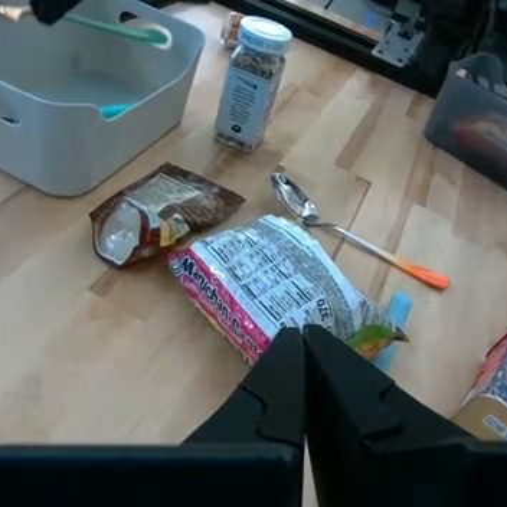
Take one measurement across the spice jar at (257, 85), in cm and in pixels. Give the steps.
Actual size ≈ 4.4 cm
Edge pixels: (227, 77), (275, 90)
Apparent size = √((275 - 227)² + (90 - 77)²) = 50 px
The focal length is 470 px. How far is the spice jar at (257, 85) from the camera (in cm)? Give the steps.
Depth = focal length × actual size / apparent size = 470 × 4.4 / 50 = 41.4 cm
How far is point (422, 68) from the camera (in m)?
0.651
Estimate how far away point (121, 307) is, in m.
0.291
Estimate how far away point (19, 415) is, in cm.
23.3
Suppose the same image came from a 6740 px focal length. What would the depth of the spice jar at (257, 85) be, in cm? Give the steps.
Depth = focal length × actual size / apparent size = 6740 × 4.4 / 50 = 593.1 cm
